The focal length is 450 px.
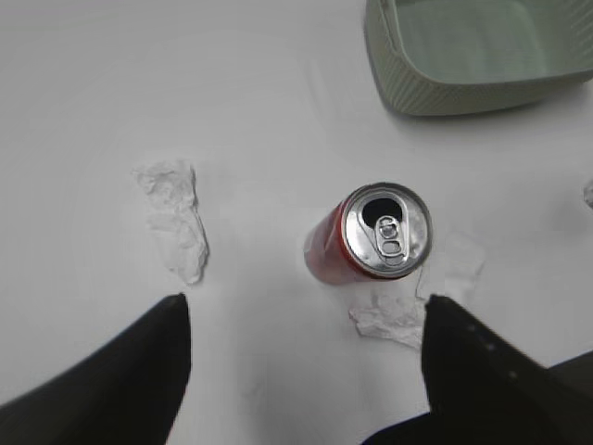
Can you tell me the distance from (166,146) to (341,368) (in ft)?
0.778

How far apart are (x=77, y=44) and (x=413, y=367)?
0.401m

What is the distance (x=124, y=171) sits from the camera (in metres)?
0.385

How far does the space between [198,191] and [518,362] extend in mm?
330

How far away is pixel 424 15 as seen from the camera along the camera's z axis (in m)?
0.454

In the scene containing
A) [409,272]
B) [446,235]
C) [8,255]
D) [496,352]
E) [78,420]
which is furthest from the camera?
[446,235]

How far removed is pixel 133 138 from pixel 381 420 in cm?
31.0

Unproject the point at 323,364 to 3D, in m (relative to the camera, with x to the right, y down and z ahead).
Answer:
(0.022, 0.128, 0.371)

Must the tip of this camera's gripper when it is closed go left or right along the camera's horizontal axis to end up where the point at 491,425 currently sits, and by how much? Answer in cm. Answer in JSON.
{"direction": "right", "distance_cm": 3.3}

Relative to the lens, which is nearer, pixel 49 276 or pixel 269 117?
pixel 49 276

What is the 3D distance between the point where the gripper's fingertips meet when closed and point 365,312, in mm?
246

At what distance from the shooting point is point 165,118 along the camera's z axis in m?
0.401

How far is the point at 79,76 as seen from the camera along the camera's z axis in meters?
0.400

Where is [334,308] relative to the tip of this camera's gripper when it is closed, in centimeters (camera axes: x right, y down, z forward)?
(3.0, 5.3, 26.1)

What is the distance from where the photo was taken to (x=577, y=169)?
0.438m

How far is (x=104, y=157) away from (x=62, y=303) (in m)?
0.122

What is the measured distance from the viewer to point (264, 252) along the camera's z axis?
38.4 centimetres

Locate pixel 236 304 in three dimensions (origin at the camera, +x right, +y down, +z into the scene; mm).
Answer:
(-49, 79, 372)

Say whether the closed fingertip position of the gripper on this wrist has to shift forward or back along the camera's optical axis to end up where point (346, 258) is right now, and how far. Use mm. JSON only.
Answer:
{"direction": "forward", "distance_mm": 136}

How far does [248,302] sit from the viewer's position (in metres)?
0.374

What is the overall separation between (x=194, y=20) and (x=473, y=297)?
0.354 metres

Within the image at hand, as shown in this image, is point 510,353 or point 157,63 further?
point 157,63

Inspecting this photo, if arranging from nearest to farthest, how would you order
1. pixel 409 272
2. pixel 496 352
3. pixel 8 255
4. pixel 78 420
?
pixel 78 420, pixel 496 352, pixel 409 272, pixel 8 255

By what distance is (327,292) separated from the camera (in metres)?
0.383

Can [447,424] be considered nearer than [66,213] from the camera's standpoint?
Yes

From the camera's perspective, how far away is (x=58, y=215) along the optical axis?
1.217 ft

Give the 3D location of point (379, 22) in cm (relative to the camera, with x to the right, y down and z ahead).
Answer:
(6.7, -15.0, 37.2)
